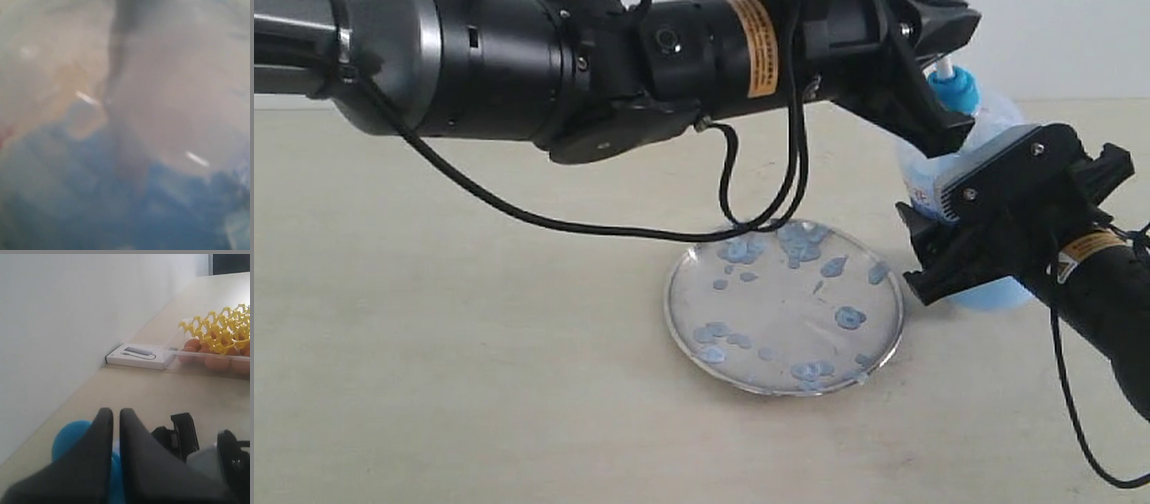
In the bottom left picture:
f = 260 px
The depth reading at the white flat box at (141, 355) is 66.7 cm.
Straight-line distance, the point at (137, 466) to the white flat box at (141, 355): 60.7 cm.
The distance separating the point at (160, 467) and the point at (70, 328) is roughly 51.3 cm.
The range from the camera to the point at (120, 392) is 58.4 cm.
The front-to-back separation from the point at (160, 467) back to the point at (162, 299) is 92.3 cm.
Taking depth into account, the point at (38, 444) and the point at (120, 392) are 20.1 cm apart.
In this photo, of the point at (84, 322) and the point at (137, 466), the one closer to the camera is the point at (137, 466).
